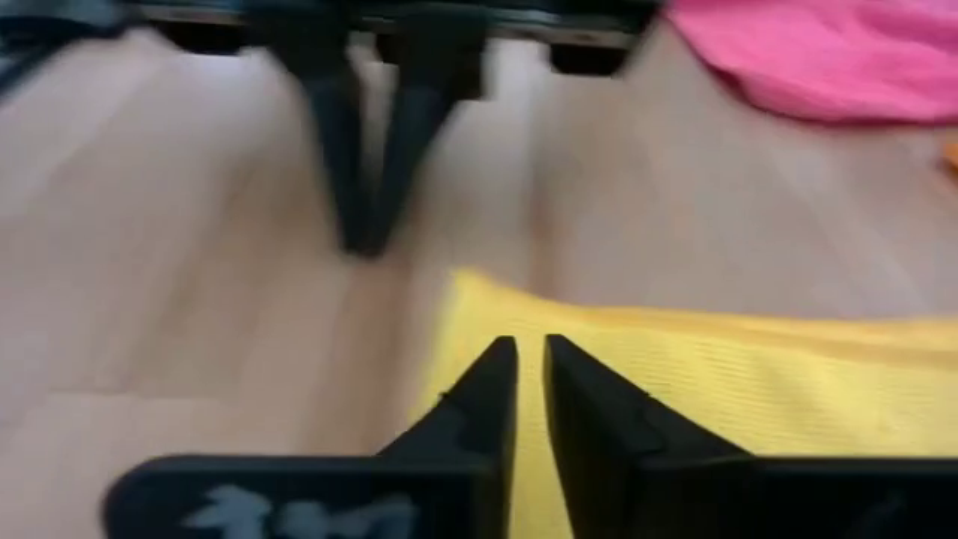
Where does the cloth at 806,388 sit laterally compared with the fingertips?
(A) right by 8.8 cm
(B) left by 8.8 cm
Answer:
(A) right by 8.8 cm
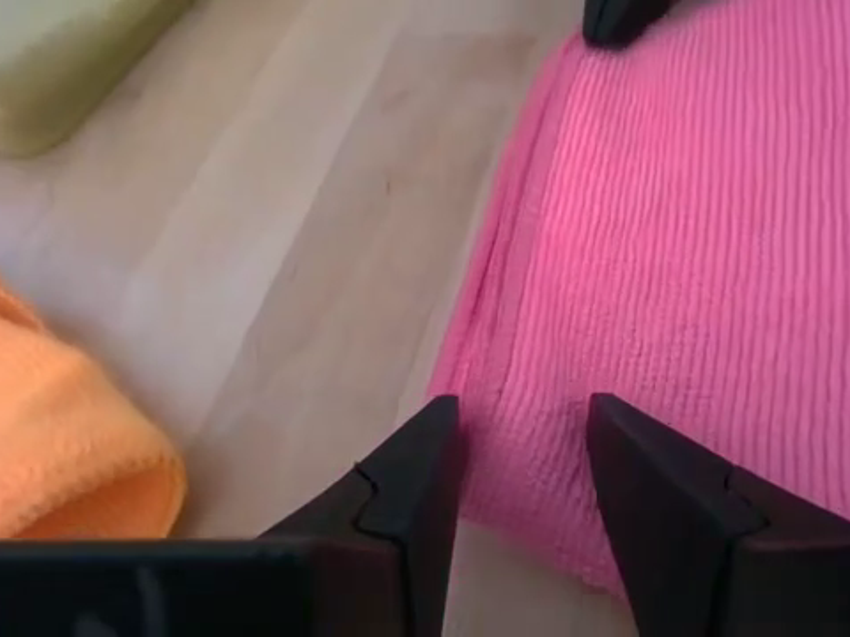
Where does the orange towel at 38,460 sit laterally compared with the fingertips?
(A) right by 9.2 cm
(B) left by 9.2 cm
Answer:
(B) left by 9.2 cm
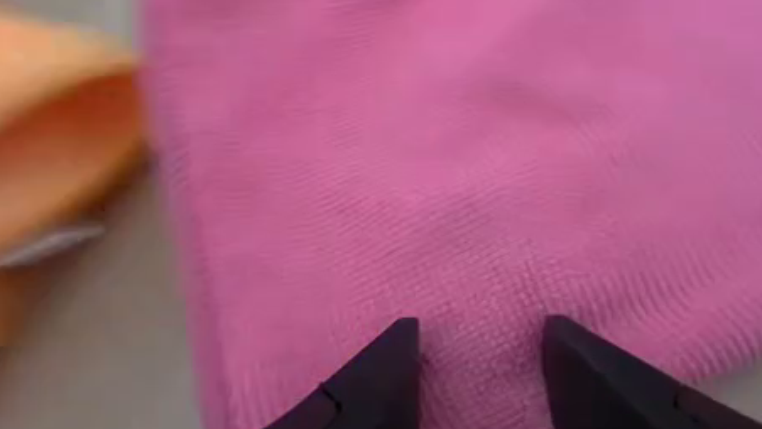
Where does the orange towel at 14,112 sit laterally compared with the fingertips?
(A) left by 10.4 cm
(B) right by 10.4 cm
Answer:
(A) left by 10.4 cm
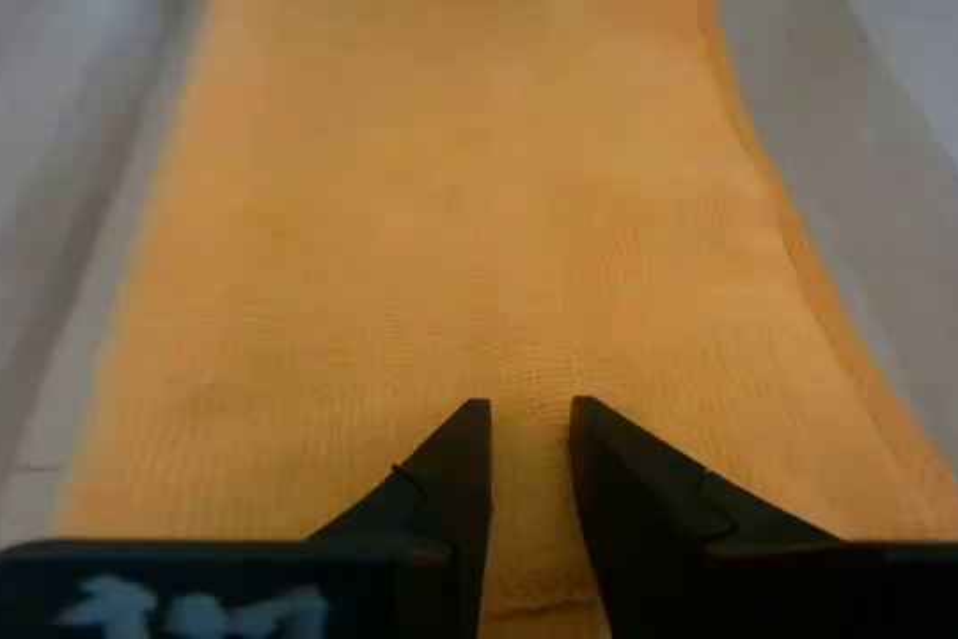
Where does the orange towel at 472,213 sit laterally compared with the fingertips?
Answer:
Left by 1.0 cm
